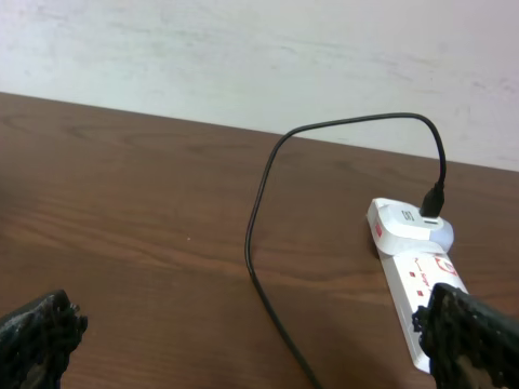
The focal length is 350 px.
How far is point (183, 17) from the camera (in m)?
0.539
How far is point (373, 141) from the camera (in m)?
0.602
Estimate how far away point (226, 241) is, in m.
0.364
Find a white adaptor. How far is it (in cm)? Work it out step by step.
Location: (412, 237)
Edge pixels: (390, 289), (454, 268)
Size in the image = sqrt((454 - 390)^2 + (289 - 268)^2) = 67 px
Actual size ≈ 6.3 cm
Depth = focal length * actual size / size in the image = 350 * 6.3 / 67 = 32.9 cm
